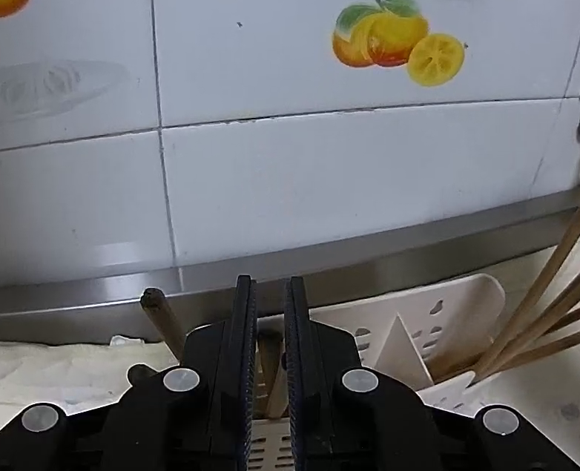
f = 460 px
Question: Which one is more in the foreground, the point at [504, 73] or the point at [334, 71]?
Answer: the point at [334, 71]

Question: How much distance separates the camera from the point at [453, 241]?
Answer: roughly 14.5 inches

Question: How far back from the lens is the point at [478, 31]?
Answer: roughly 10.5 inches

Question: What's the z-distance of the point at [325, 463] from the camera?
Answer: roughly 2.9 inches

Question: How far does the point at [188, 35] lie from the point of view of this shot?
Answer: roughly 8.5 inches

